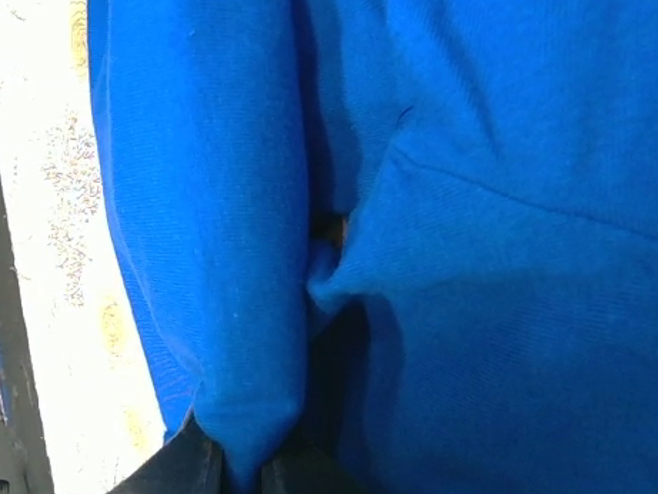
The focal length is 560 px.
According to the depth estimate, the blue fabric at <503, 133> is 8.3 cm from the camera.
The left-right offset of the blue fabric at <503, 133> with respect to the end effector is 3.9 cm right.
